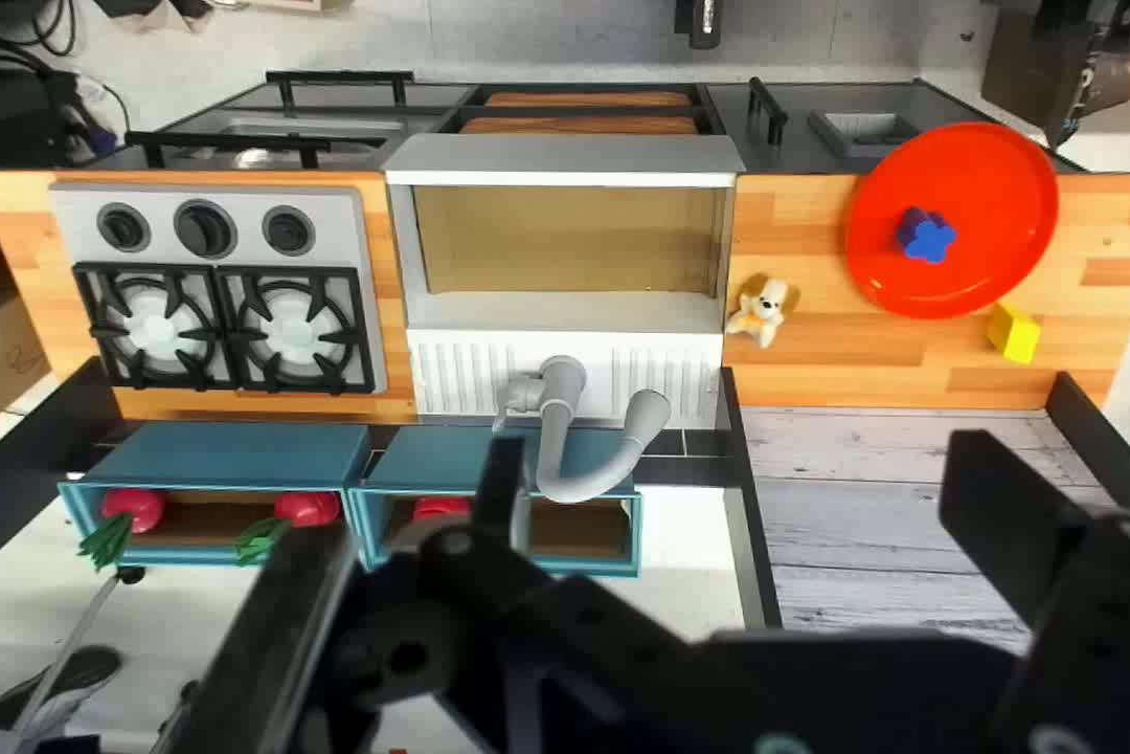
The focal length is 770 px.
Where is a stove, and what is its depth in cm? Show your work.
Location: (216, 290)
Edge pixels: (74, 281), (375, 291)
Size in the image = √((375 − 74)² + (291 − 281)²) = 301 px
Real size ≈ 30.4 cm
Distance = focal length × real size / size in the image = 770 × 30.4 / 301 = 77.8 cm
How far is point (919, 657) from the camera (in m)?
0.092
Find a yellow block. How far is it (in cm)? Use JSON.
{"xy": [1015, 333], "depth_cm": 72.2}
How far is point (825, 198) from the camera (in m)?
0.703
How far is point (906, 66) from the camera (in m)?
1.228
